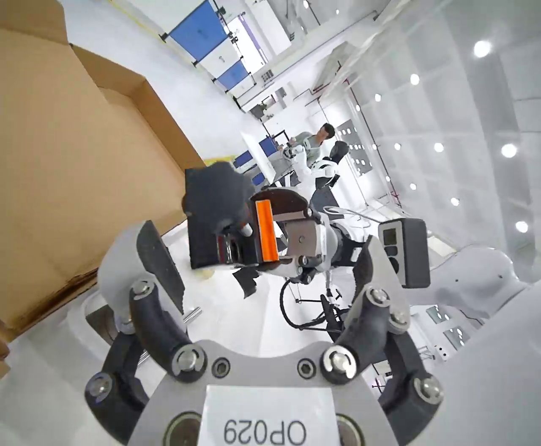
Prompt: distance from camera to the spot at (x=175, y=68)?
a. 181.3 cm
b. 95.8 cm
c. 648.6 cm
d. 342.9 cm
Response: d.

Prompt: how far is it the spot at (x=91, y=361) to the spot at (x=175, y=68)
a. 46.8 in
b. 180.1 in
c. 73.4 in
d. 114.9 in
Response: b.

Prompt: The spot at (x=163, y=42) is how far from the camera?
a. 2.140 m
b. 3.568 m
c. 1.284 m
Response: b.

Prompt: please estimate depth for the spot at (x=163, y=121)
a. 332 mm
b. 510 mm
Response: b.

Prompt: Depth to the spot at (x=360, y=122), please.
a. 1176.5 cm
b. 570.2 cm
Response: b.

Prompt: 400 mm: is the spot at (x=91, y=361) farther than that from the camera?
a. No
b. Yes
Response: a.

